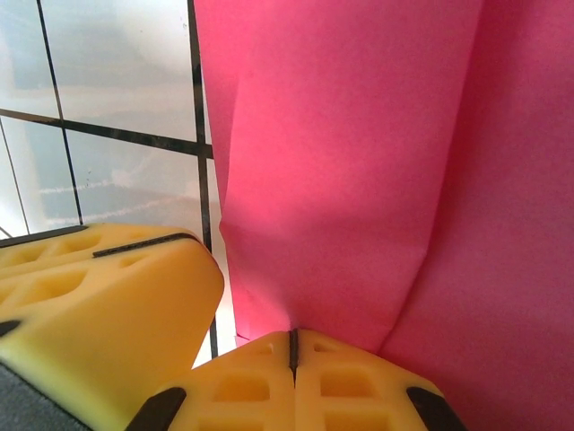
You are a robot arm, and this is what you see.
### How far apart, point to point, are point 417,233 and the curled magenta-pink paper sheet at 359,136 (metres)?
Approximately 0.020 m

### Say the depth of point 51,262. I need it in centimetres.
Approximately 7.7 cm

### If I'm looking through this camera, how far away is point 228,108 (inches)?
Approximately 3.4 in

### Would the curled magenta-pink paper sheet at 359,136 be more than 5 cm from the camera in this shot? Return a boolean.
True

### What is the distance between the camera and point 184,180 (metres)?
Approximately 0.109 m

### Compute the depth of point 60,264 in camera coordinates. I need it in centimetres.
Approximately 7.6 cm

